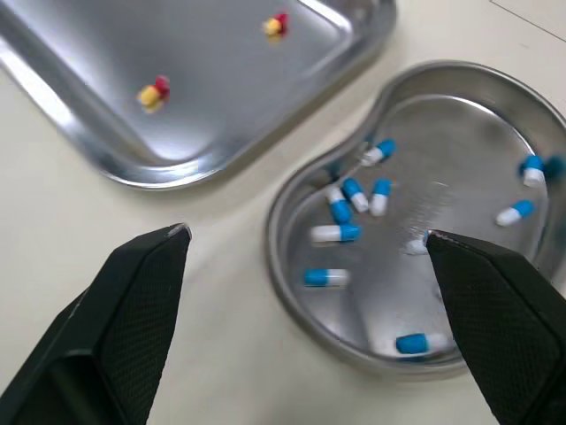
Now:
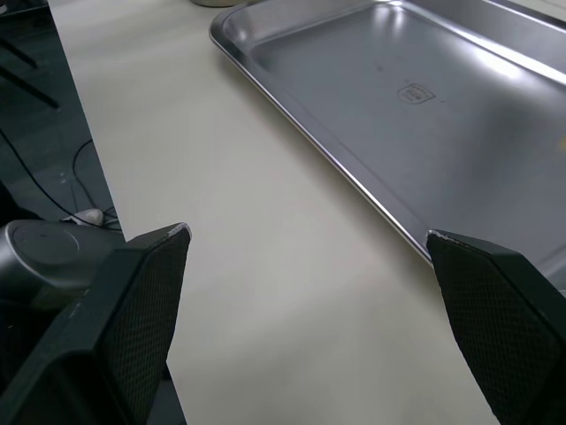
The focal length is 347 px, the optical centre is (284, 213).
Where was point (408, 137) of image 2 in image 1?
[132, 58]
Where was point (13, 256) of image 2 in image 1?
out of view
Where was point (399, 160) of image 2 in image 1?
[120, 82]
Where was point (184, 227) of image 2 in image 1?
on the gripper
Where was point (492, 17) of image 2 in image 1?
out of view
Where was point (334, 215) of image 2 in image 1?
[58, 142]
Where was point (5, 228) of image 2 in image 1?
out of view
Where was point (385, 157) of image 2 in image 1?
[108, 81]
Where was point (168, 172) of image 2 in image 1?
out of view
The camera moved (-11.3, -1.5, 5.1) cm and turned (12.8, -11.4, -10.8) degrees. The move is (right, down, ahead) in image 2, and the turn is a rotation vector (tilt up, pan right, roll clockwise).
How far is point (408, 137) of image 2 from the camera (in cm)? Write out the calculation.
Match in image 1: (132, 58)
Lens distortion: small
Corrected for the turn = (132, 58) rotated by (-12.8, 11.4, 10.8) degrees = (237, 133)
Shift in x = 237 − 408 = -171 px
Pixels from centre = 237 − 284 = -47 px
Depth = (focal length × move right − pixels from centre × move ahead) ÷ shift = (347 × (-11.3) − (-47) × 5.1) ÷ (-171) = (-3921.1 − (-239.7)) ÷ (-171) = -3681.4 ÷ (-171) = 21.5 cm
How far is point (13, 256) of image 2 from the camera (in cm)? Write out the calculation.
Match in image 1: out of view, so can't triangulate
Depth by eye ≈ 31.7 cm
